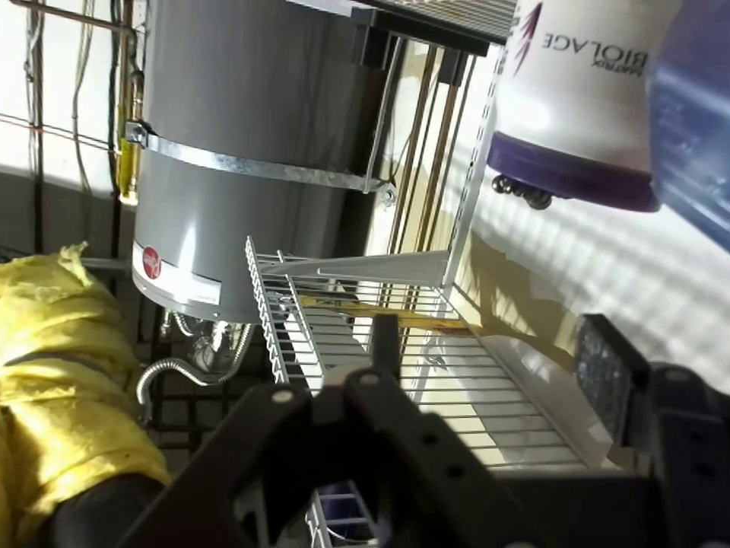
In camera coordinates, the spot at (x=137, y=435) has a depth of 135.0cm.
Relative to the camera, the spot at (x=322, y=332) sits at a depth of 72.4cm.
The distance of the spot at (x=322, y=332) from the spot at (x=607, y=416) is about 59.2cm.
